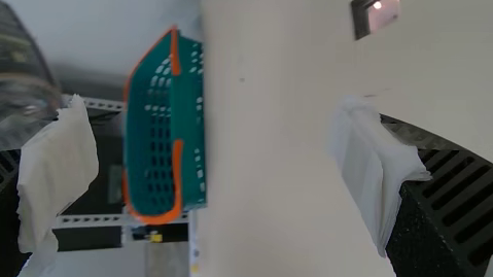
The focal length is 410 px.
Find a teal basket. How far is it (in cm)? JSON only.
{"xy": [187, 123], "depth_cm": 73.8}
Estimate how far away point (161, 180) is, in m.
0.940
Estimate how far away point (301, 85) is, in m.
0.549
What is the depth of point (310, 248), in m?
0.511
